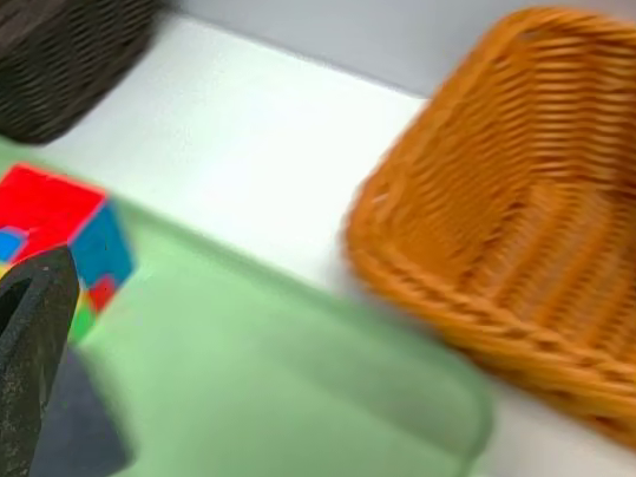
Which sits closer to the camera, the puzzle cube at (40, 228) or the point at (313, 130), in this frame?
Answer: the puzzle cube at (40, 228)
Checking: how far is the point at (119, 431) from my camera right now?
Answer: 0.311 m
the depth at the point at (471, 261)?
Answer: 0.381 m
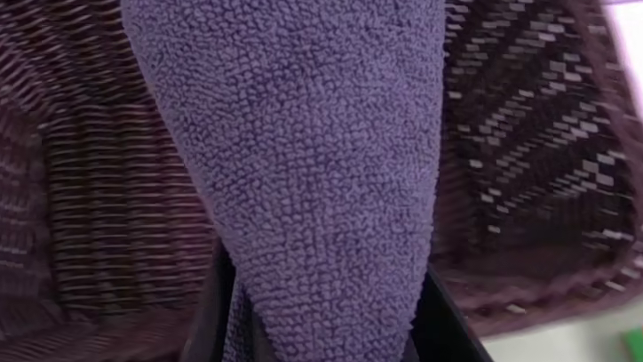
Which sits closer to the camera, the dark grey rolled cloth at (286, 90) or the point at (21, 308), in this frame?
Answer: the dark grey rolled cloth at (286, 90)
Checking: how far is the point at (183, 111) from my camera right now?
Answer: 0.083 m
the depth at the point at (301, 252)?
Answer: 0.074 m
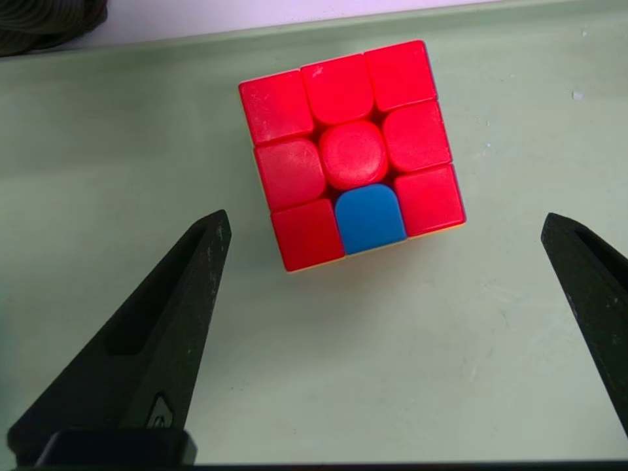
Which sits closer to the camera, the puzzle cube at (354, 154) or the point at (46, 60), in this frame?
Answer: the puzzle cube at (354, 154)
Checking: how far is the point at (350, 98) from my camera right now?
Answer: 0.120 m
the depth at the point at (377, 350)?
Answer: 0.178 m
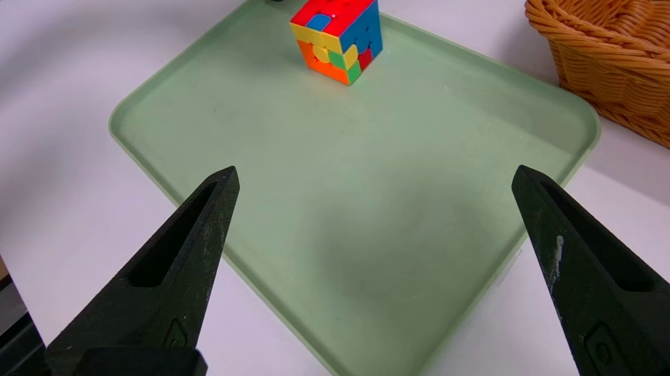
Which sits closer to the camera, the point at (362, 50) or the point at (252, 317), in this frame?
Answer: the point at (252, 317)
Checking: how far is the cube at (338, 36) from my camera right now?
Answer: 0.289 m
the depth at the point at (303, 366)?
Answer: 0.232 m
